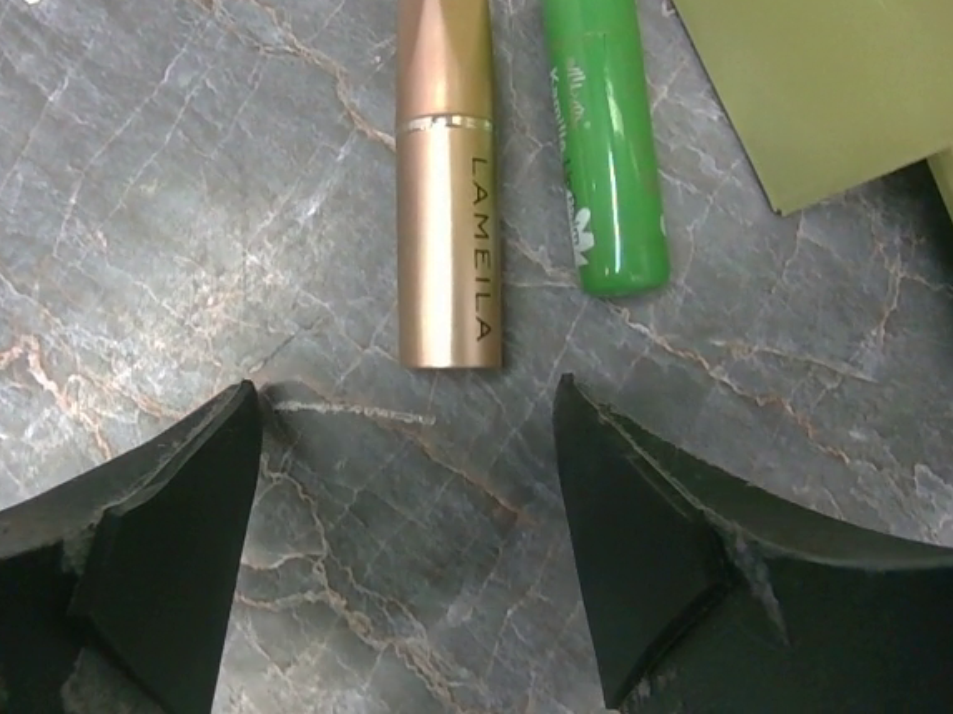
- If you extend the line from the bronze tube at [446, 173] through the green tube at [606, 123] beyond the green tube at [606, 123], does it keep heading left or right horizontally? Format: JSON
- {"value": "right"}
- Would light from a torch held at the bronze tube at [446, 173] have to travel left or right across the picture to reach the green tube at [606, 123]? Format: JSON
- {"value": "right"}
